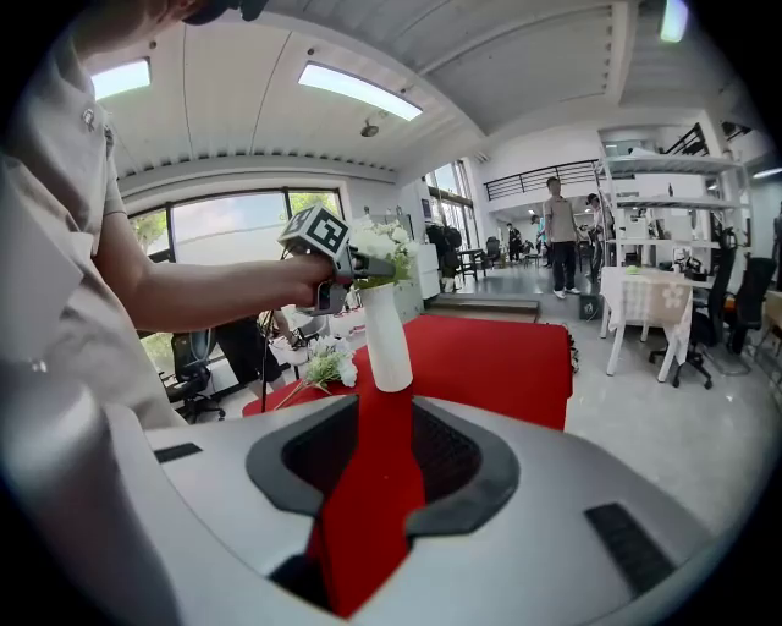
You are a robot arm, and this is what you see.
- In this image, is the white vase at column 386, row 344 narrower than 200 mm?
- yes
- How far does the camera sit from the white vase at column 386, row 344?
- ~372 mm
